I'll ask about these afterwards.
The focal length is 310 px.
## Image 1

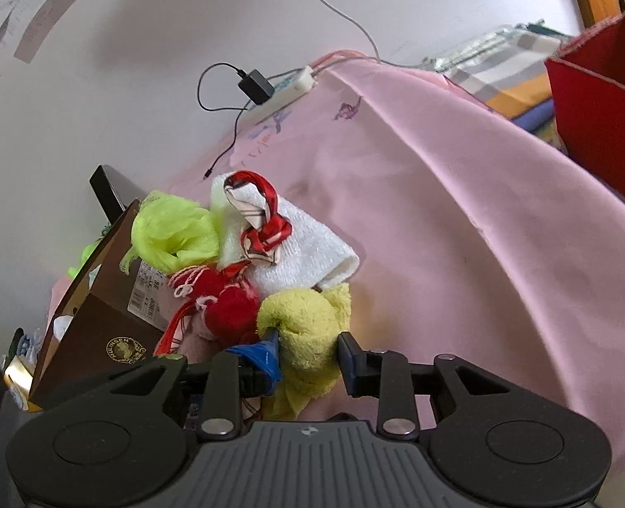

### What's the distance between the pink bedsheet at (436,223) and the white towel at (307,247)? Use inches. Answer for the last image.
3.5 inches

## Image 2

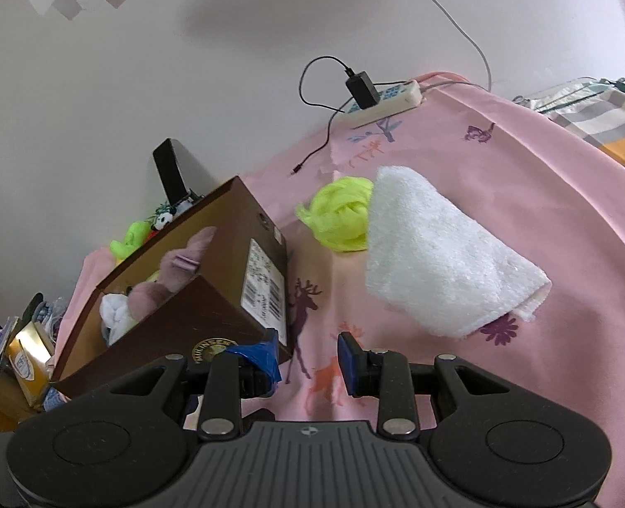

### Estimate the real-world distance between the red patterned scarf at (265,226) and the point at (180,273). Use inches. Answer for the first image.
2.8 inches

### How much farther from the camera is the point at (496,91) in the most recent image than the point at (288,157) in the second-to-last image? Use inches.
7.9 inches

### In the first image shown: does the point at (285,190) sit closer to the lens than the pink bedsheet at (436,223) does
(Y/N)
N

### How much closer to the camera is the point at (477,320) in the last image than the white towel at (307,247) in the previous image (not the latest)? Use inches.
2.1 inches

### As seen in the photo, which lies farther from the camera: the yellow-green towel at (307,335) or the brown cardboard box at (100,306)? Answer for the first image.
the brown cardboard box

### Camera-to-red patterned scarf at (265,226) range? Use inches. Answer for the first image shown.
8.4 inches

